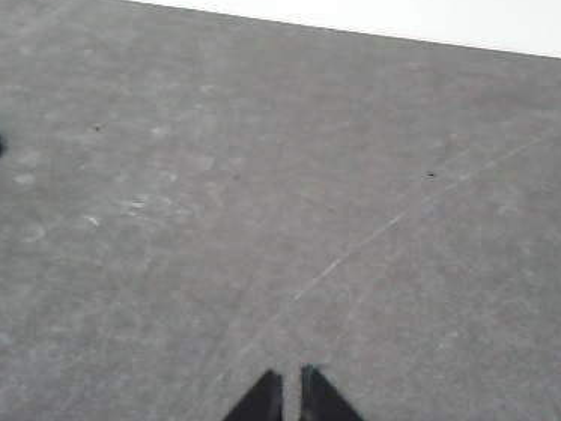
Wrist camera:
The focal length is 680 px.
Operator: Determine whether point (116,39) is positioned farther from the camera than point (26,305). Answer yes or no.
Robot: Yes.
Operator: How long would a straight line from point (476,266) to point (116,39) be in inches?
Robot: 15.3
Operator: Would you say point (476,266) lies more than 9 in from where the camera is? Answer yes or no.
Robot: Yes.
